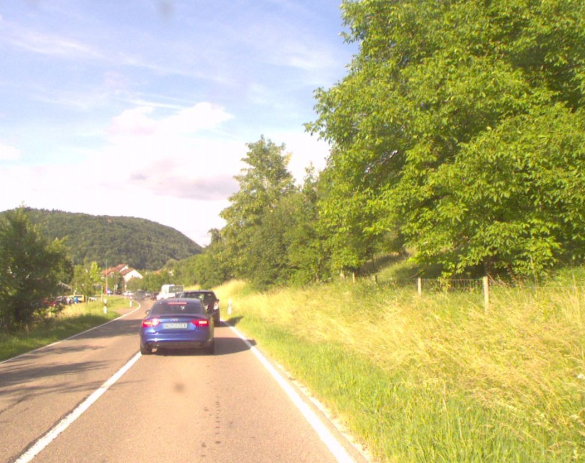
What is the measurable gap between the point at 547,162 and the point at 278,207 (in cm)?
2981

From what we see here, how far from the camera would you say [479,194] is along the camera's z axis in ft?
49.3

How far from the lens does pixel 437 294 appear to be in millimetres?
15149

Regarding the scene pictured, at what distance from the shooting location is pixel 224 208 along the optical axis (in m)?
50.7

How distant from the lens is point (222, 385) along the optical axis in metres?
8.54

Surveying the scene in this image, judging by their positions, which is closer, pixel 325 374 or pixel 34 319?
pixel 325 374

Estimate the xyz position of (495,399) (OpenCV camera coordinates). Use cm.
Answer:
(213, 179, 597)

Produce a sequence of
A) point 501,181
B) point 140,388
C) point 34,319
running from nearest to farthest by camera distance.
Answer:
point 140,388, point 501,181, point 34,319

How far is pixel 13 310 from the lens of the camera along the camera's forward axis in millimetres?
20611

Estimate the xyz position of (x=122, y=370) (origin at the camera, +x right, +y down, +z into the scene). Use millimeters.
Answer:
(-3374, 2683, 10049)

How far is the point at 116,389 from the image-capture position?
26.4ft

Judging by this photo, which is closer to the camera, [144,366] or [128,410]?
[128,410]

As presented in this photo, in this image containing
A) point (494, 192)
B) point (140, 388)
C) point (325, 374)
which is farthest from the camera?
point (494, 192)

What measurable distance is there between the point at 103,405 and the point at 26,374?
11.7ft

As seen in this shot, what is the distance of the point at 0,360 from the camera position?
457 inches

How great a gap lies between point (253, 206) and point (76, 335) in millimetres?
29363

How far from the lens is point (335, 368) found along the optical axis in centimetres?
973

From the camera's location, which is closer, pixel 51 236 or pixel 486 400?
pixel 486 400

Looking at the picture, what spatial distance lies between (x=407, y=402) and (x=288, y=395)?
69.3 inches

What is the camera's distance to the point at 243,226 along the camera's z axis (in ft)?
154

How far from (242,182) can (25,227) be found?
2851 cm

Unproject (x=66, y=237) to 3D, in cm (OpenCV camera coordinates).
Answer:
(-977, 27, 2223)

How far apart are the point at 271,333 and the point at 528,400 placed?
38.9ft
